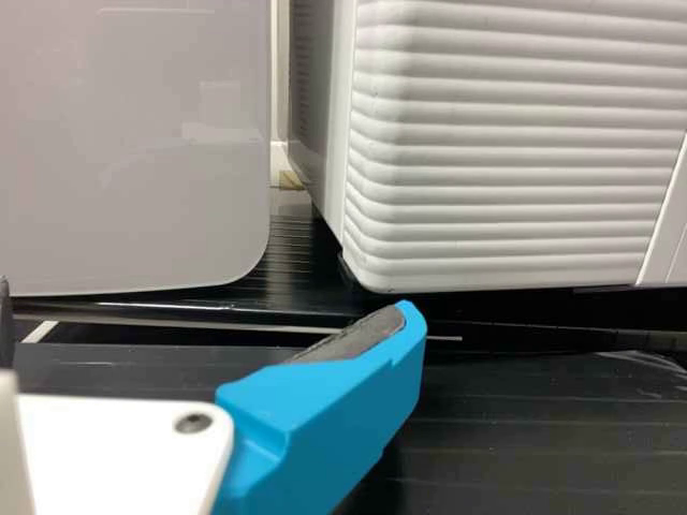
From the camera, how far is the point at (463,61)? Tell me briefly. Roughly 205 mm.
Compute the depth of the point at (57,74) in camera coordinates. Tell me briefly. Looks like 227 mm.
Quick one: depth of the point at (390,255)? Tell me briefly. Around 241 mm.
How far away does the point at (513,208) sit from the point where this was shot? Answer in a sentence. Its depth is about 239 mm.
